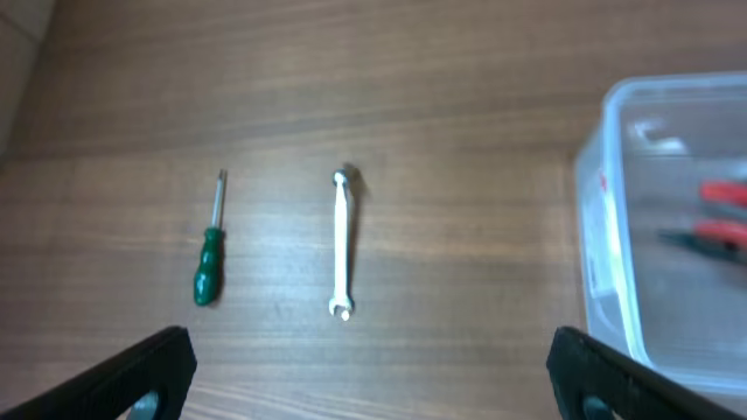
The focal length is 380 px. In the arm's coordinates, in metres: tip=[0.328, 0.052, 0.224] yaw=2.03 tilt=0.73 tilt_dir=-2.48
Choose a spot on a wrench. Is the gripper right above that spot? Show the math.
Wrench: pixel (341, 301)
Spot straight below the gripper: (421, 321)
Gap right in the picture ≈ -0.070 m
Gap up in the picture ≈ 0.017 m
Picture right, in the arm's axes = (cos(yaw), sin(yaw)) = (cos(2.03), sin(2.03)) = (-0.443, 0.896)
Picture up, in the arm's axes = (-sin(yaw), cos(yaw)) = (-0.896, -0.443)
Move = gap right × picture right + gap up × picture up = -0.070 × (-0.443, 0.896) + 0.017 × (-0.896, -0.443) = (0.016, -0.070) m
Goal = tip + move = (0.328, 0.052) + (0.016, -0.070) = (0.344, -0.018) m
Distance to move = √(0.016² + (-0.070)²) = 0.072 m
Lined up (within 0.02 m)? 0.072 ≥ 0.02, so no
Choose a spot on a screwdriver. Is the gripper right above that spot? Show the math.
Screwdriver: pixel (208, 274)
Spot straight below the gripper: (421, 321)
Gap right in the picture ≈ -0.194 m
Gap up in the picture ≈ 0.039 m
Picture right, in the arm's axes = (cos(yaw), sin(yaw)) = (cos(2.03), sin(2.03)) = (-0.443, 0.896)
Picture up, in the arm's axes = (-sin(yaw), cos(yaw)) = (-0.896, -0.443)
Move = gap right × picture right + gap up × picture up = -0.194 × (-0.443, 0.896) + 0.039 × (-0.896, -0.443) = (0.051, -0.191) m
Goal = tip + move = (0.328, 0.052) + (0.051, -0.191) = (0.379, -0.139) m
Distance to move = √(0.051² + (-0.191)²) = 0.198 m
Lined up (within 0.02 m)? 0.198 ≥ 0.02, so no
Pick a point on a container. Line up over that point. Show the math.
Container: pixel (665, 293)
Spot straight below the gripper: (421, 321)
Gap right in the picture ≈ 0.191 m
Gap up in the picture ≈ 0.024 m
Picture right, in the arm's axes = (cos(yaw), sin(yaw)) = (cos(2.03), sin(2.03)) = (-0.443, 0.896)
Picture up, in the arm's axes = (-sin(yaw), cos(yaw)) = (-0.896, -0.443)
Move = gap right × picture right + gap up × picture up = 0.191 × (-0.443, 0.896) + 0.024 × (-0.896, -0.443) = (-0.106, 0.161) m
Goal = tip + move = (0.328, 0.052) + (-0.106, 0.161) = (0.222, 0.213) m
Distance to move = √((-0.106)² + 0.161²) = 0.193 m
Lined up before the move (within 0.02 m)? 0.193 ≥ 0.02, so no
